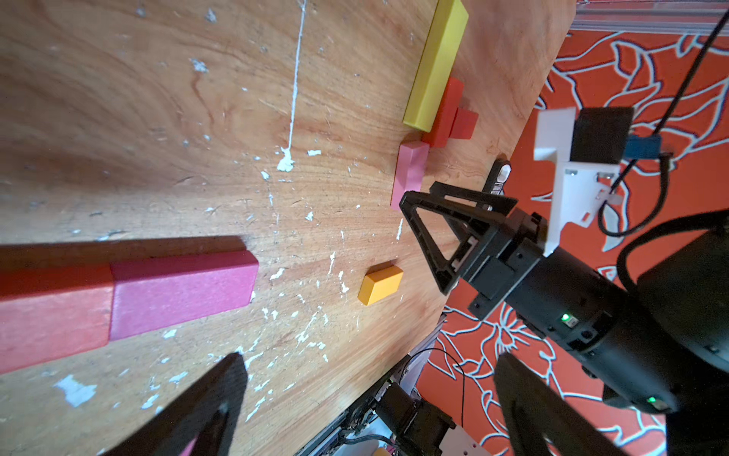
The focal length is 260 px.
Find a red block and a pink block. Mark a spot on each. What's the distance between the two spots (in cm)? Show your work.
Red block: pixel (69, 312), depth ~ 9.2 cm
Pink block: pixel (173, 290), depth ~ 11.6 cm
Offset across the image ~ 1.9 cm
Depth offset = 11.6 - 9.2 = 2.4 cm
Straight-line distance = sqrt(offset across the image**2 + depth offset**2) = sqrt(1.9**2 + 2.4**2) = 3.1 cm
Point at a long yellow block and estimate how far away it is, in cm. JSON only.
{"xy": [452, 16], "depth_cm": 19.1}
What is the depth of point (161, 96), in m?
0.098
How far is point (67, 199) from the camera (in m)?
0.091
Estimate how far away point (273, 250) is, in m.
0.169
